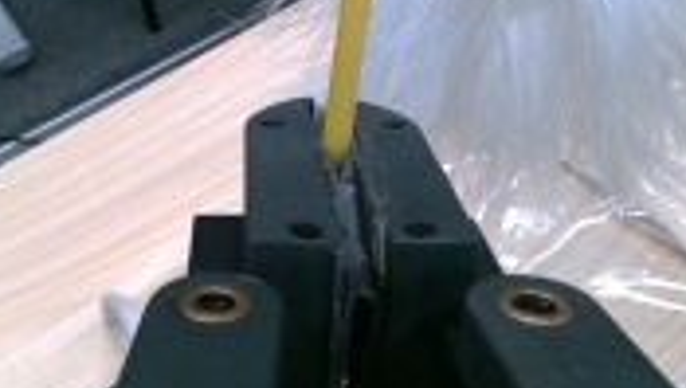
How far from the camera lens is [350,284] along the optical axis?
0.089 metres

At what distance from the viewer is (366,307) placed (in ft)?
0.288

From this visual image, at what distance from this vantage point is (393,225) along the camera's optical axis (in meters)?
0.085

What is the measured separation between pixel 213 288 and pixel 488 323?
0.024 metres

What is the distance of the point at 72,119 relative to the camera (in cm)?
139.3

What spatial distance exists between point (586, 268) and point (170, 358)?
38.4 centimetres

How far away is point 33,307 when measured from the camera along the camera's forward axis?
43.0cm

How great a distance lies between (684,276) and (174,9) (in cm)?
126.1

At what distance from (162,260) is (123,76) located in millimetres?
1074

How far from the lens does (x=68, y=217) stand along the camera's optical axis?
0.463 m

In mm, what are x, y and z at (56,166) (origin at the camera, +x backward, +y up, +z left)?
(-486, 16, 169)

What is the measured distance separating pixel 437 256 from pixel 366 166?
1.9 centimetres

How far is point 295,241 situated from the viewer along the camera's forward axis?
3.25 inches

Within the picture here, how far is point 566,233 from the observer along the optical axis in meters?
0.439

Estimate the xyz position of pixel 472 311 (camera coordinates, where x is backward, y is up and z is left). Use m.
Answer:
(-0.075, -0.010, -0.011)

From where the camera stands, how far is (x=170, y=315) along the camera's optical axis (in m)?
0.071

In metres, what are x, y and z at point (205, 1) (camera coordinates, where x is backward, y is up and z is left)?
(-1.534, 0.354, 0.255)
